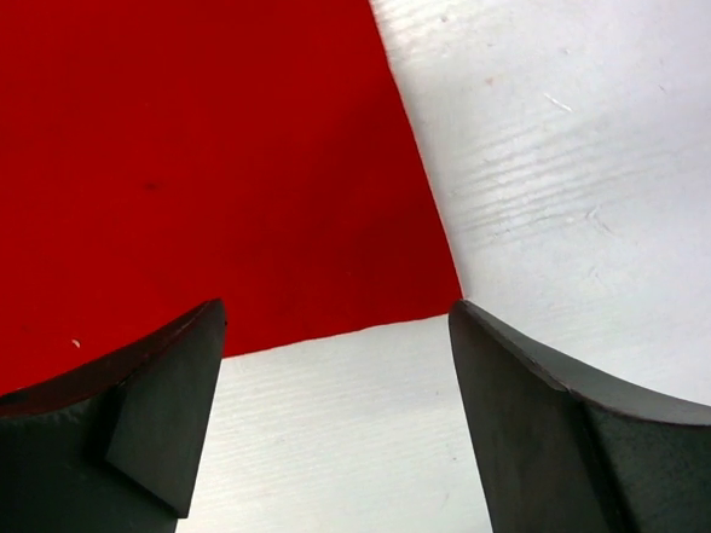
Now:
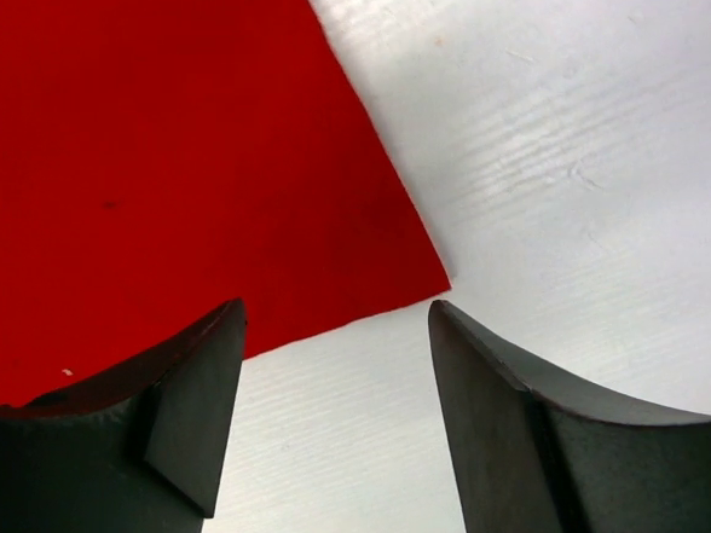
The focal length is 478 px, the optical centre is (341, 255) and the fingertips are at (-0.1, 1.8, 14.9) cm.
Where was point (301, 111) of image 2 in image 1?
[352, 125]
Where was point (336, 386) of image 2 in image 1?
[340, 386]
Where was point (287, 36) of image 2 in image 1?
[351, 55]
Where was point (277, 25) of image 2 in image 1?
[343, 44]
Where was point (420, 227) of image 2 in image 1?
[444, 245]
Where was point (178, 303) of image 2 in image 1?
[199, 290]
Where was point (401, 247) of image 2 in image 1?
[424, 263]
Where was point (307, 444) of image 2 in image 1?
[302, 440]
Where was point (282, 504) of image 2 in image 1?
[268, 496]
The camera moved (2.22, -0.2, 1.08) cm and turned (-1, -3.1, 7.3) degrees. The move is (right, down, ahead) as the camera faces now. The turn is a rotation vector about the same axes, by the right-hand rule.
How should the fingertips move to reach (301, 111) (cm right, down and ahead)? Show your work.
Match in image 1: (352, 125)
Lens distortion: small
Without the rotation = (352, 125) rotated by (1, 3.1, -7.3) degrees = (361, 114)
Shift in x = 361 − 301 = 60 px
Pixels from centre = 361 − 341 = 20 px
Depth = (focal length × move right − pixels from centre × move ahead) ÷ shift = (478 × 2.22 − 20 × 1.08) ÷ 60 = (1061.16 − 21.6) ÷ 60 = 1039.56 ÷ 60 = 17.3 cm
Right of the camera = (x − centre x) × depth ÷ focal length = (301 − 341) × 17.3 ÷ 478 = -1.4 cm
Down from the camera = (y − centre y) × depth ÷ focal length = (111 − 255) × 17.3 ÷ 478 = -5.2 cm
Offset = (right, down, depth) − fingertips = (-1.4, -5.2, 17.3) − (-0.1, 1.8, 14.9) = (-1.3, -7.0, 2.4) cm
Between the fingers? no
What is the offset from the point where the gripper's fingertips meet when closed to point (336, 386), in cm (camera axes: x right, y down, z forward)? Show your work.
Match in image 1: (340, 386)
Lens distortion: small
Without the rotation = (340, 386) rotated by (1, 3.1, -7.3) degrees = (382, 375)
Shift in x = 382 − 336 = 46 px
Pixels from centre = 382 − 341 = 41 px
Depth = (focal length × move right − pixels from centre × move ahead) ÷ shift = (478 × 2.22 − 41 × 1.08) ÷ 46 = (1061.16 − 44.28) ÷ 46 = 1016.88 ÷ 46 = 22.1 cm
Right of the camera = (x − centre x) × depth ÷ focal length = (336 − 341) × 22.1 ÷ 478 = -0.2 cm
Down from the camera = (y − centre y) × depth ÷ focal length = (386 − 255) × 22.1 ÷ 478 = 6.1 cm
Offset = (right, down, depth) − fingertips = (-0.2, 6.1, 22.1) − (-0.1, 1.8, 14.9) = (-0.1, 4.3, 7.2) cm
Between the fingers? no
